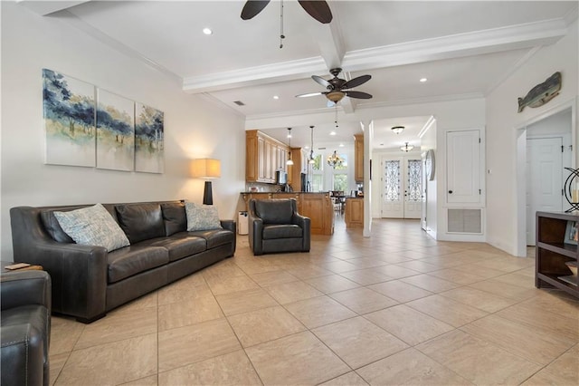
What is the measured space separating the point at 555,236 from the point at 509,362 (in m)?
2.05

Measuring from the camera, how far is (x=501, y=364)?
5.28 ft

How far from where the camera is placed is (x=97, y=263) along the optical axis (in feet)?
7.06

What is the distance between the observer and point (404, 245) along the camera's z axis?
17.4 feet

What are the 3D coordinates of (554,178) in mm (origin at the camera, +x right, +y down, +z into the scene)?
(4805, -255, 4852)

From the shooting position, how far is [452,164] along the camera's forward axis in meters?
5.66

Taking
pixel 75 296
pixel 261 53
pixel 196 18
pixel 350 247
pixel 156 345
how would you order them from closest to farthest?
pixel 156 345 < pixel 75 296 < pixel 196 18 < pixel 261 53 < pixel 350 247

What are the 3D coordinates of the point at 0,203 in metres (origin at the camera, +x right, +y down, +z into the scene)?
(-2.62, 0.09, 2.42)

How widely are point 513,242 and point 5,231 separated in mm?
6603

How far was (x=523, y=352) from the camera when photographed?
1.74m

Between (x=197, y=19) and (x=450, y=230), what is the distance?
5.91 m

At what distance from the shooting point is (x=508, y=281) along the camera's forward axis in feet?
10.2

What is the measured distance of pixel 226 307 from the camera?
7.86 feet

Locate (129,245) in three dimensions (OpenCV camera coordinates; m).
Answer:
(-1.76, 0.57, 2.95)

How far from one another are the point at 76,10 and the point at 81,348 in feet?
11.0

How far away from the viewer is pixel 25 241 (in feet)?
7.51

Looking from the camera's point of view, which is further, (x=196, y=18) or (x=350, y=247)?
(x=350, y=247)

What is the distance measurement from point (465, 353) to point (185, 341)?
186 cm

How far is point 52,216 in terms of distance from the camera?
2467 millimetres

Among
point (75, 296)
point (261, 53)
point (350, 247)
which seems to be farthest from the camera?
point (350, 247)

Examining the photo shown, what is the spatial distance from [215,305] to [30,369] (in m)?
1.45

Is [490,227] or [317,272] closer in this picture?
[317,272]
